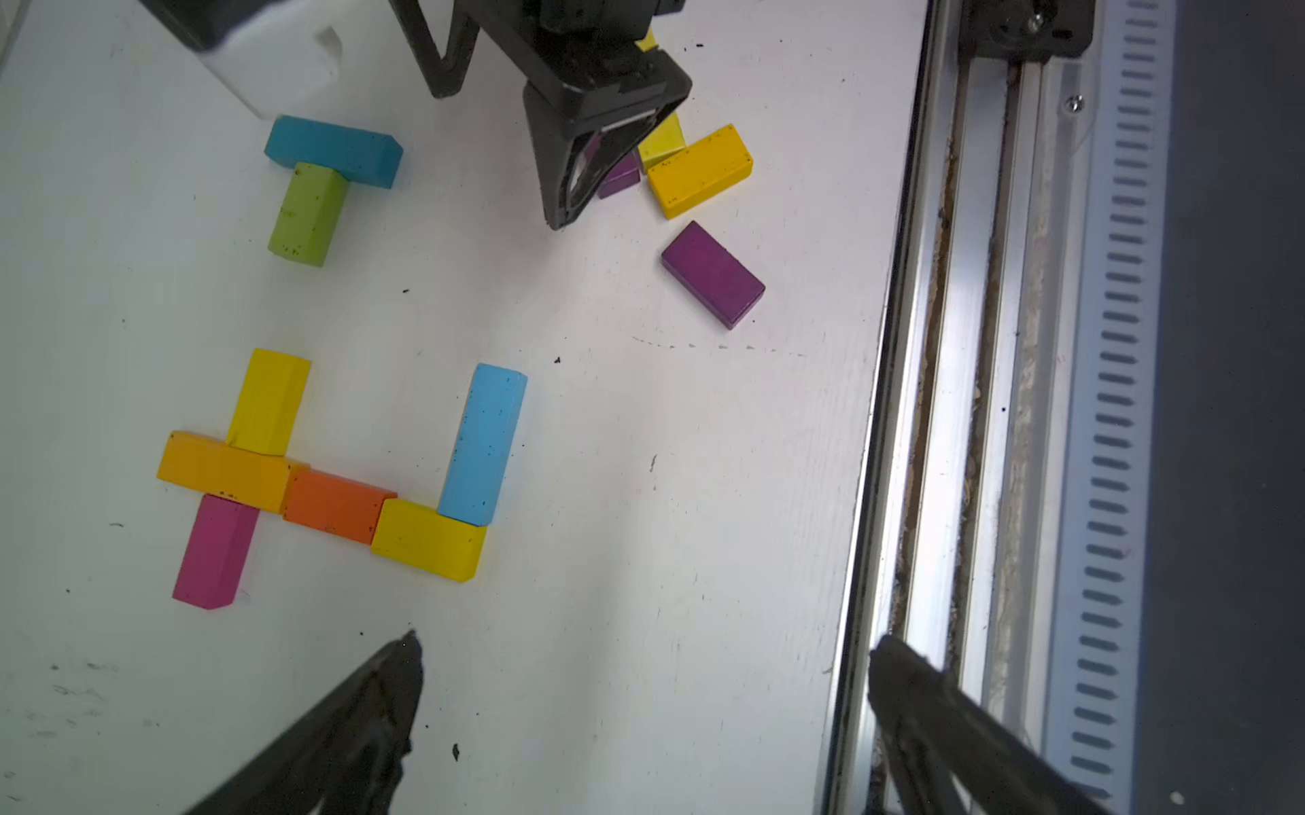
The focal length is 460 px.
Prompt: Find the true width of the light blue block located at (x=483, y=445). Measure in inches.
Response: roughly 1.3 inches

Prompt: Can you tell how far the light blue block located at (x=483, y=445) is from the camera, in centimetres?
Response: I'd estimate 26.9 centimetres.

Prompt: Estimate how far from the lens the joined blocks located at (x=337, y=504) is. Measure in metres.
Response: It's 0.274 metres away.

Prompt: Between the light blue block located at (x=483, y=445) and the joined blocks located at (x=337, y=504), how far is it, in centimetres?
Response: They're about 9.5 centimetres apart.

